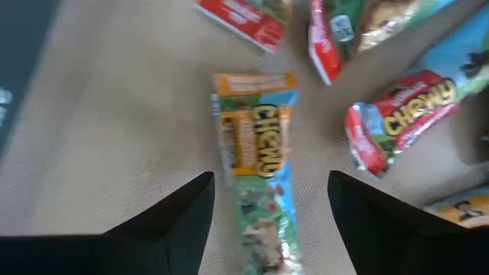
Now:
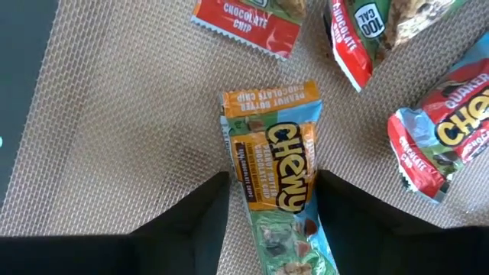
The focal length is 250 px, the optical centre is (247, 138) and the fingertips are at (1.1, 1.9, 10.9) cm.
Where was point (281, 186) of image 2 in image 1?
[259, 155]
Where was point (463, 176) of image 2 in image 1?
[397, 161]
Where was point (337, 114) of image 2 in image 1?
[308, 101]
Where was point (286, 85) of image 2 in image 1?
[270, 73]
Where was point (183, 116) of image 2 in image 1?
[179, 87]
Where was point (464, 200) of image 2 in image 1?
[398, 179]
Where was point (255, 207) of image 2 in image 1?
[236, 172]
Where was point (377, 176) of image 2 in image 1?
[335, 155]
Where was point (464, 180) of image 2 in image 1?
[398, 165]
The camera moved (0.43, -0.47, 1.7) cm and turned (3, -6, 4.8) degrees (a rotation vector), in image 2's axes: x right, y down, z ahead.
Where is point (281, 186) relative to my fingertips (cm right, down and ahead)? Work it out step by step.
In image 1: (259, 155)
Lens distortion: small
Without the rotation = (259, 155) rotated by (-3, 6, -4.8) degrees = (288, 166)
Disparity in y = 166 - 186 = -20 px
Pixels from centre = 166 - 138 = 28 px
Depth = (focal length * move down - pixels from centre * move ahead) / disparity = (250 * (-0.47) - 28 * 1.7) / (-20) = (-117.5 - 47.6) / (-20) = -165.1 / (-20) = 8.3 cm
Right of the camera = (x - centre x) * depth / focal length = (281 - 247) * 8.3 / 250 = 1.1 cm
Down from the camera = (y - centre y) * depth / focal length = (186 - 138) * 8.3 / 250 = 1.6 cm
Offset = (right, down, depth) - fingertips = (1.1, 1.6, 8.3) - (1.1, 1.9, 10.9) = (0.0, -0.3, -2.6) cm
If I closed now, would that point be between the fingertips? maybe
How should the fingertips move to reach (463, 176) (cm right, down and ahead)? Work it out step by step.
In image 1: (397, 161)
Lens distortion: small, but the shift is too small to rely on once the turn is undone
Estimated depth ≈ 9.8 cm
Right of the camera = (x - centre x) * depth / focal length = (463 - 247) * 9.8 / 250 = 8.5 cm
Down from the camera = (y - centre y) * depth / focal length = (176 - 138) * 9.8 / 250 = 1.5 cm
Offset = (right, down, depth) - fingertips = (8.5, 1.5, 9.8) - (1.1, 1.9, 10.9) = (7.4, -0.4, -1.1) cm
If I closed now, would that point be between the fingertips? no
